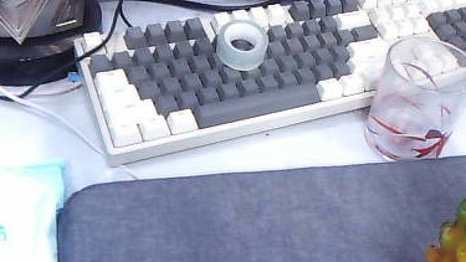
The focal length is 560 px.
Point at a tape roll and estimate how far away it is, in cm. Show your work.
Position in the image: (242, 41)
Endpoints: (216, 45), (267, 45)
Size in pixels = 267 - 216 = 51 px
Actual size ≈ 4.6 cm
Distance = focal length * actual size / size in pixels = 560 * 4.6 / 51 = 50.5 cm
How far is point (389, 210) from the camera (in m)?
0.437
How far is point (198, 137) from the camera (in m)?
0.475
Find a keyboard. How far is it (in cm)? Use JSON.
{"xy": [162, 92], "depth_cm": 49.0}
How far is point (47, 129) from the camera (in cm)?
48.9
